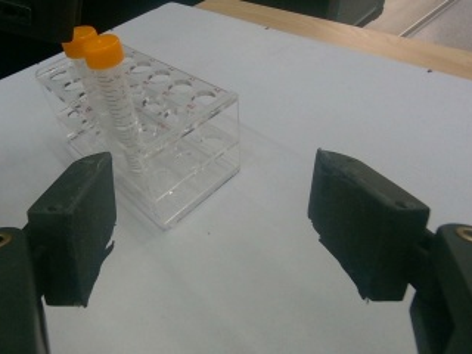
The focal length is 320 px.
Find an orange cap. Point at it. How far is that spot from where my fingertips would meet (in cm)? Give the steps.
Where the fingertips would meet: pixel (215, 195), depth ~ 11.2 cm
Orange cap: pixel (103, 55), depth ~ 16.6 cm
Ahead = object depth - fingertip depth = 16.6 - 11.2 = 5.4 cm
Right of the fingertips ~ -5.3 cm
Down from the fingertips ~ -7.0 cm
Distance = sqrt(ahead**2 + right**2 + down**2) = sqrt(5.4**2 + (-5.3)**2 + (-7.0)**2) = 10.3 cm
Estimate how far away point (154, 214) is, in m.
0.238
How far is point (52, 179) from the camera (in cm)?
27.9
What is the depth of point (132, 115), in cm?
19.8
